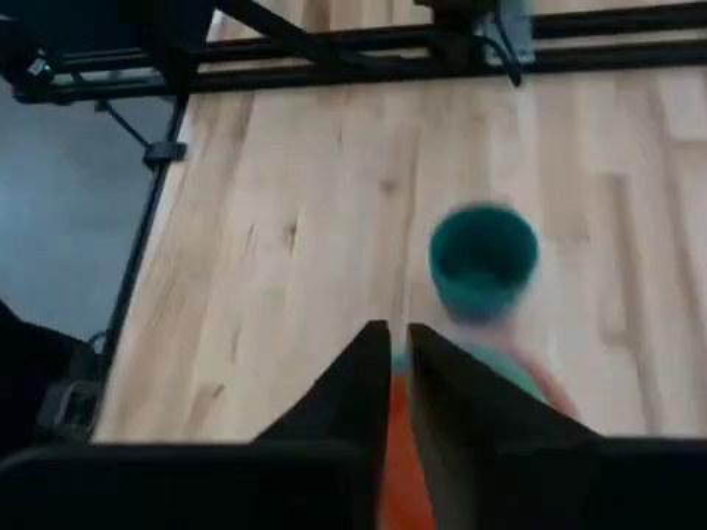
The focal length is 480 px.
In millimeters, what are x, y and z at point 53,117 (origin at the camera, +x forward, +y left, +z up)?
(1818, 1151, 568)

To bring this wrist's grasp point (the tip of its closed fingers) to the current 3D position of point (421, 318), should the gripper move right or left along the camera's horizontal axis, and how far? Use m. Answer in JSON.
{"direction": "right", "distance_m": 0.058}

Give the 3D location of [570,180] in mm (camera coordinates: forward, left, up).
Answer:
(514, -234, 91)

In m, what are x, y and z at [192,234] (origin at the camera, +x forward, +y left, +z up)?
(0.573, 0.194, 0.036)

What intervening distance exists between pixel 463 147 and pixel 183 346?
385 mm

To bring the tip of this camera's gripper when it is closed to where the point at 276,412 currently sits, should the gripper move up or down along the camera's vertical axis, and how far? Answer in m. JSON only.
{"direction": "down", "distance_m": 0.127}

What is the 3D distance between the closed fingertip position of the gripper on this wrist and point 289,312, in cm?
41.0

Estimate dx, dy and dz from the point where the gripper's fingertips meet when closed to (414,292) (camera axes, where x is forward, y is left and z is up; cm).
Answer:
(38.5, -5.3, -0.9)

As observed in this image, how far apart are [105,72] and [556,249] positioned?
674 millimetres

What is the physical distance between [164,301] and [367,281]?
0.768 ft

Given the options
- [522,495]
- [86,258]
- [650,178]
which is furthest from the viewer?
[86,258]

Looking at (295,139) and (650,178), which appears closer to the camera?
(650,178)

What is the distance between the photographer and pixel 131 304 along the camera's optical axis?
1.802ft

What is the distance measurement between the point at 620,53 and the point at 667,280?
0.28m

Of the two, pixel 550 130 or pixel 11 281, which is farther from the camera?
pixel 11 281

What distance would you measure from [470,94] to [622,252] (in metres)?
0.26

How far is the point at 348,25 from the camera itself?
65.9 centimetres

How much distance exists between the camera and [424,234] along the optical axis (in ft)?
1.70

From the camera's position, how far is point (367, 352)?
88 millimetres

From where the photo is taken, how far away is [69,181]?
164.7 centimetres

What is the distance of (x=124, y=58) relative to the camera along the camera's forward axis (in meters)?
0.69

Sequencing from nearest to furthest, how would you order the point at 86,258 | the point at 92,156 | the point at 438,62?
the point at 438,62, the point at 86,258, the point at 92,156

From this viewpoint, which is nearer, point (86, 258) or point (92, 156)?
point (86, 258)

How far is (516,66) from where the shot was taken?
56.2cm

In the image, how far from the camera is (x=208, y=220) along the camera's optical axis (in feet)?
1.90

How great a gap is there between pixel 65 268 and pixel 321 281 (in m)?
1.30

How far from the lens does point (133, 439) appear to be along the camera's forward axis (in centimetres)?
49.4
